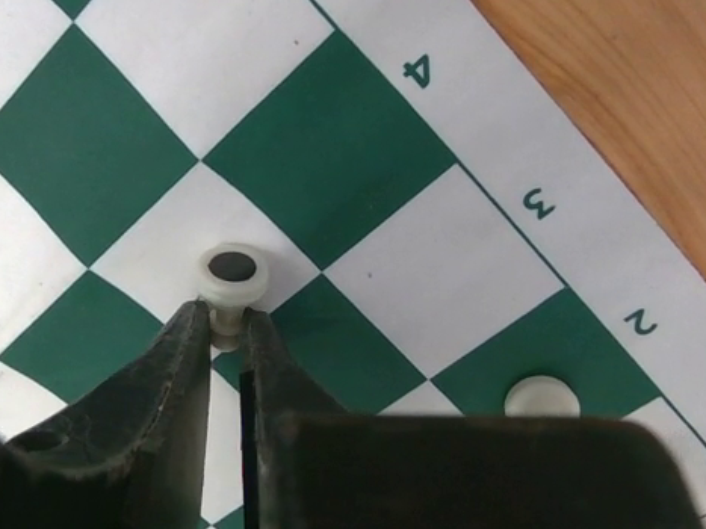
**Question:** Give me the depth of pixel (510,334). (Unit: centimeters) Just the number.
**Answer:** 15.3

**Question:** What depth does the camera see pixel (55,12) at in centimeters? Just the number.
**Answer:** 11.8

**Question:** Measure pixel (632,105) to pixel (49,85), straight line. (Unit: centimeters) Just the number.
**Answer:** 11.6

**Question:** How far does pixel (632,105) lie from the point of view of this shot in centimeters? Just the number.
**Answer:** 13.3

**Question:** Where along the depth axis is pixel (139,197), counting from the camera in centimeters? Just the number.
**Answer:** 13.5

